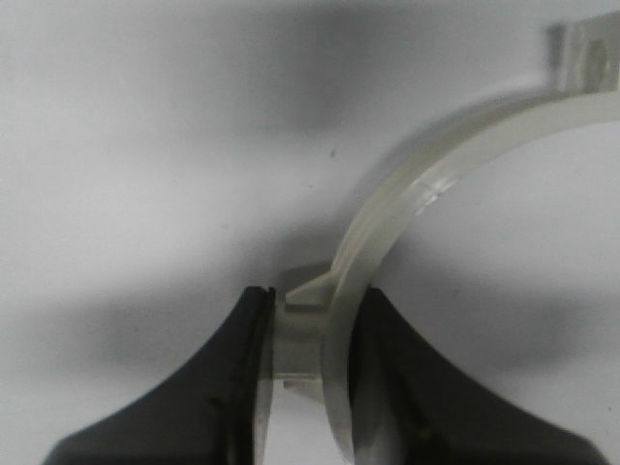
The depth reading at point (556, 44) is 4.8 inches.
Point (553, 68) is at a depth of 4.9 inches.
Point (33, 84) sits 4.6 inches from the camera.
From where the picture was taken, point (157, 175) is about 4.9 inches away.
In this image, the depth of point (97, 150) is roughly 4.8 inches.
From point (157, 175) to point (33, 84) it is 1.4 inches.
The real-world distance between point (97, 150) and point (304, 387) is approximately 3.2 inches.
